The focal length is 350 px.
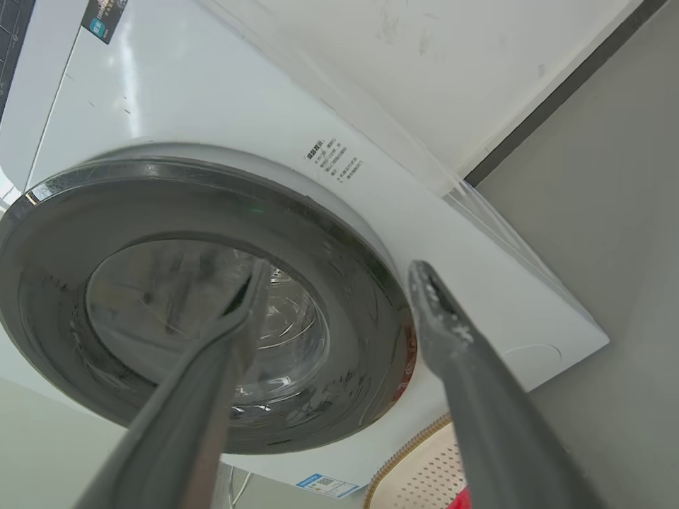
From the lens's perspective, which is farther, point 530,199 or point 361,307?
point 530,199

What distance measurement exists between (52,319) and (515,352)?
60.9 cm

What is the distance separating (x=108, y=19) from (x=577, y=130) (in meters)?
0.920

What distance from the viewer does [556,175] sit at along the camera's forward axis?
0.793 metres

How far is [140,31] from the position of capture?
0.868ft

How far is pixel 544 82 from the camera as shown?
85.8 cm

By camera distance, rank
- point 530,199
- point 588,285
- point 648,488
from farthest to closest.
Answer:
point 530,199
point 588,285
point 648,488

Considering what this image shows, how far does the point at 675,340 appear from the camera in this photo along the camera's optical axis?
459 mm

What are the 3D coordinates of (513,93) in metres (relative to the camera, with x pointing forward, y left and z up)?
(0.878, -0.441, 0.409)

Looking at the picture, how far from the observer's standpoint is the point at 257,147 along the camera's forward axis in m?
0.319

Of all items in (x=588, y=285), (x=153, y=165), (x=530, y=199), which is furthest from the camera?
(x=530, y=199)

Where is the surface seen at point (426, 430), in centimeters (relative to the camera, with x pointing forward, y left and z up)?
(52.4, -12.9, -26.5)

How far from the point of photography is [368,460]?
671 mm

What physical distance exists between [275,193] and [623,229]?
628mm

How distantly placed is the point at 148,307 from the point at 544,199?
0.814 metres

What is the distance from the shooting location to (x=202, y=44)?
0.891ft

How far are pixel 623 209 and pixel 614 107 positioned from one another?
0.947 ft

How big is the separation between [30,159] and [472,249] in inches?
18.21

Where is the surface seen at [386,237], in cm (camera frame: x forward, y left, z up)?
(37.9, -5.0, 1.8)

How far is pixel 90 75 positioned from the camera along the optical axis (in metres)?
0.281

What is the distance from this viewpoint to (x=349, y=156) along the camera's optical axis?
1.077 ft

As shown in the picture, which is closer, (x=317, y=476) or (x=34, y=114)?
(x=34, y=114)

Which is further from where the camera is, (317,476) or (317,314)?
(317,476)
